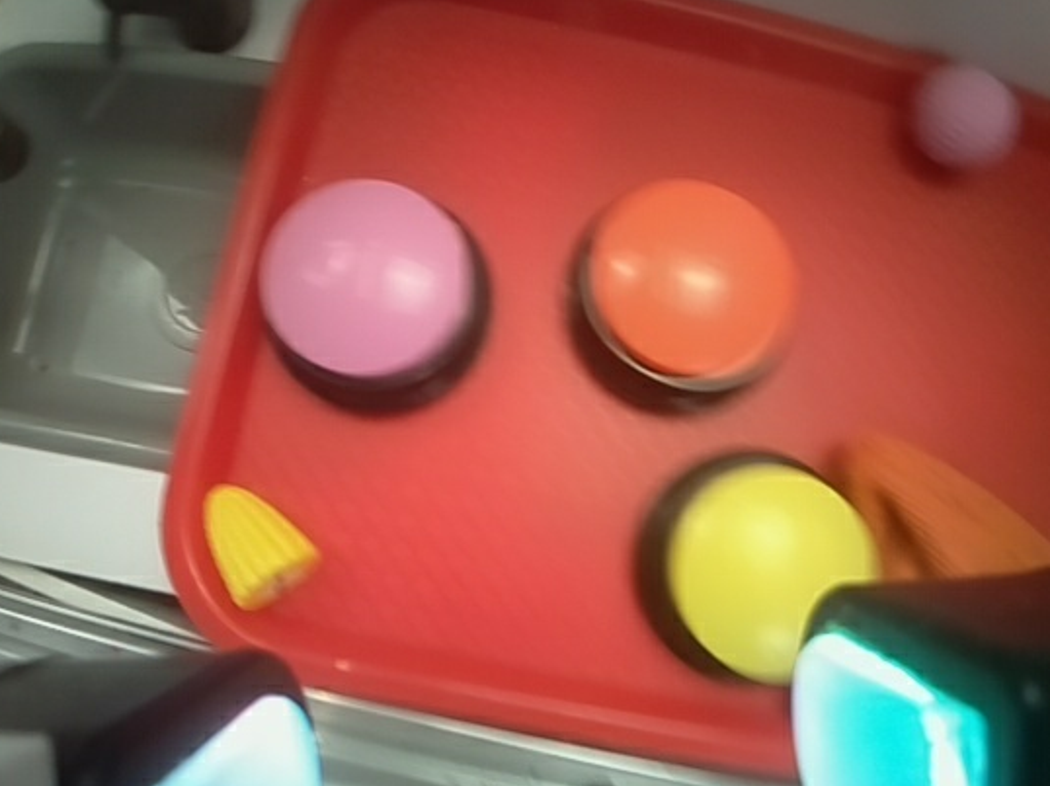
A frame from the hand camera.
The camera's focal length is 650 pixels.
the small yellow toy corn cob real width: 1.2 inches
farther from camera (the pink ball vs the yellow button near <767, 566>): The pink ball
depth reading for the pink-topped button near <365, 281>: 8.7 inches
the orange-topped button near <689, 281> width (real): 3.2 inches
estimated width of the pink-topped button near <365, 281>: 3.1 inches
